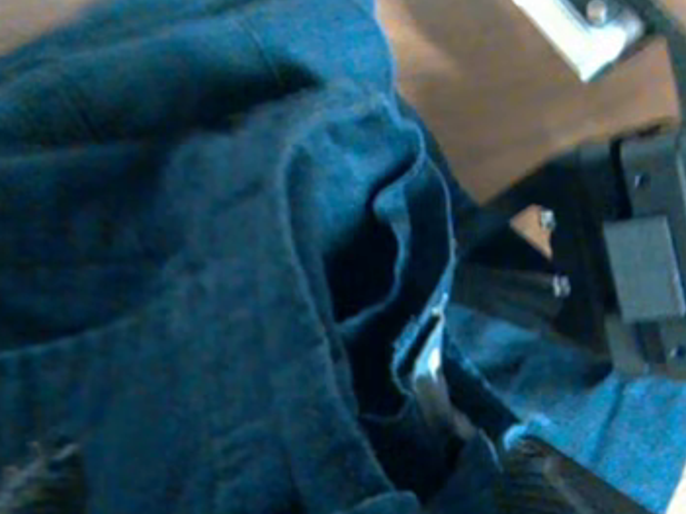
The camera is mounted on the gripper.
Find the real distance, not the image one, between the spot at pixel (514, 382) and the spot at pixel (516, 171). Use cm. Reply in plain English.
Between the spot at pixel (514, 382) and the spot at pixel (516, 171), the distance is 10.8 centimetres.
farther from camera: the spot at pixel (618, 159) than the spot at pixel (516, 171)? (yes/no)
No
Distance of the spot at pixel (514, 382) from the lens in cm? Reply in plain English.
From where the picture was taken, the spot at pixel (514, 382) is about 23.9 centimetres away.
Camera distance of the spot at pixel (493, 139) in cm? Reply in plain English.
In camera coordinates, the spot at pixel (493, 139) has a depth of 29.9 centimetres.
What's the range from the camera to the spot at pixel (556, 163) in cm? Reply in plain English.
The spot at pixel (556, 163) is at a depth of 19.2 centimetres.
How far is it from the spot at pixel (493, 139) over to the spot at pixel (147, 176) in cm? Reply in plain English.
As the crow flies, the spot at pixel (493, 139) to the spot at pixel (147, 176) is 16.8 centimetres.
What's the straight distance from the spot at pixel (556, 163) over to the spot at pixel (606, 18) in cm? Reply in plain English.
From the spot at pixel (556, 163) to the spot at pixel (606, 18) it is 4.2 centimetres.
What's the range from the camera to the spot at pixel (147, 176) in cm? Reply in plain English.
Seen from the camera, the spot at pixel (147, 176) lies at a depth of 19.8 centimetres.
